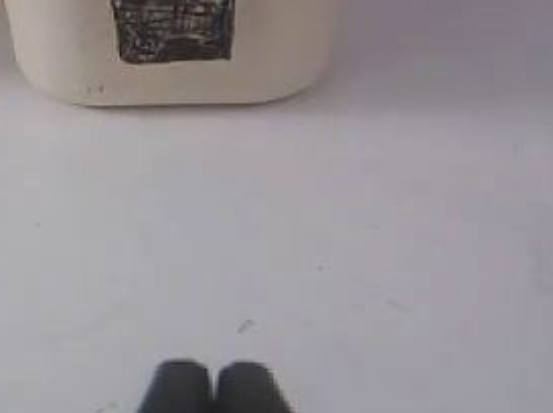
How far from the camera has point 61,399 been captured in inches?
13.44

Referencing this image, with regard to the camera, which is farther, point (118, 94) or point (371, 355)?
point (118, 94)

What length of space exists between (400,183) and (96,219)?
136 mm

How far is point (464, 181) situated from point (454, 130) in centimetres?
4.2

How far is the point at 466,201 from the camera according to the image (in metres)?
0.44

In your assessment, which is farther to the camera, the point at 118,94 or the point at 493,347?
the point at 118,94

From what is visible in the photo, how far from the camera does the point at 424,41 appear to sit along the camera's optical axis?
1.838ft

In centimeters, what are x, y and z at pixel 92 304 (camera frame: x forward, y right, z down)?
(38.0, -7.1, 3.8)

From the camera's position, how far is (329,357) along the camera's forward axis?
1.192ft

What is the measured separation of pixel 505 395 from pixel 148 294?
0.14 m

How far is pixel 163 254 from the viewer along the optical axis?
0.41 meters

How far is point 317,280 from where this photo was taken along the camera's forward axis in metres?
0.40

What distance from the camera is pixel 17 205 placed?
429 mm

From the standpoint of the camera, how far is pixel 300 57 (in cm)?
48.1

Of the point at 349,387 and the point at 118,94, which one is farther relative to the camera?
the point at 118,94

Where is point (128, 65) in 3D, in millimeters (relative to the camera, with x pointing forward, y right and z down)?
(469, -70, -67)

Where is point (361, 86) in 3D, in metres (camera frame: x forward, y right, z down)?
(0.519, 0.044, -0.063)

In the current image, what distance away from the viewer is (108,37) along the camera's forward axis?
45.7cm

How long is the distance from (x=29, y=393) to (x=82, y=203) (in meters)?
0.11

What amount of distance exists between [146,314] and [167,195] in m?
0.08

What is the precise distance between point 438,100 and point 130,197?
0.562 feet
